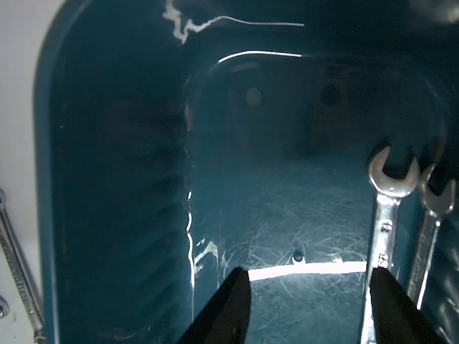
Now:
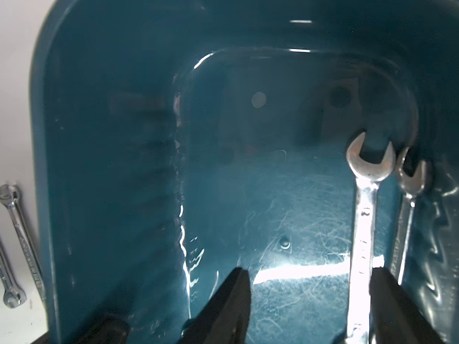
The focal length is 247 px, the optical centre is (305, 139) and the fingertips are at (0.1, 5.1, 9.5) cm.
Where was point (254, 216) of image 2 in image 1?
[267, 229]
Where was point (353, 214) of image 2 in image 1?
[372, 230]
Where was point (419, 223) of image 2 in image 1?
[442, 242]
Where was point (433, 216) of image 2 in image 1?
[458, 235]
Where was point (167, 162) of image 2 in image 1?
[176, 170]
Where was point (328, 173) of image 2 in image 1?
[347, 186]
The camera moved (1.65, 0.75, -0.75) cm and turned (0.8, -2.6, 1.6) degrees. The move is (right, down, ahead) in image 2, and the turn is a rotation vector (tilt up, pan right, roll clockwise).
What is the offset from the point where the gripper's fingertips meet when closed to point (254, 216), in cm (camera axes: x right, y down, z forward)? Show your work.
In image 1: (267, 229)
Lens distortion: small
Corrected for the turn = (267, 229) rotated by (-0.8, 2.6, -1.6) degrees = (281, 233)
Disparity in x = 281 − 254 = 27 px
Pixels from centre = 281 − 305 = -24 px
Depth = (focal length × move right − pixels from centre × move ahead) / disparity = (247 × 1.65 − (-24) × (-0.75)) / 27 = (407.55 − 18) / 27 = 389.55 / 27 = 14.4 cm
Right of the camera ≈ -3.0 cm
Down from the camera ≈ 4.2 cm
Offset = (right, down, depth) − fingertips = (-3.0, 4.2, 14.4) − (0.1, 5.1, 9.5) = (-3.1, -0.9, 4.9) cm
Would the fingertips close on that exact spot? no
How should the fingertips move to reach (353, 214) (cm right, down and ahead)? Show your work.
In image 1: (372, 230)
Lens distortion: small
Corrected for the turn = (372, 230) rotated by (-0.8, 2.6, -1.6) degrees = (387, 233)
Disparity in x = 387 − 353 = 34 px
Pixels from centre = 387 − 305 = 82 px
Depth = (focal length × move right − pixels from centre × move ahead) / disparity = (247 × 1.65 − 82 × (-0.75)) / 34 = (407.55 − (-61.5)) / 34 = 469.05 / 34 = 13.8 cm
Right of the camera ≈ 2.7 cm
Down from the camera ≈ 3.9 cm
Offset = (right, down, depth) − fingertips = (2.7, 3.9, 13.8) − (0.1, 5.1, 9.5) = (2.6, -1.2, 4.3) cm
Would the fingertips close on that exact spot? no
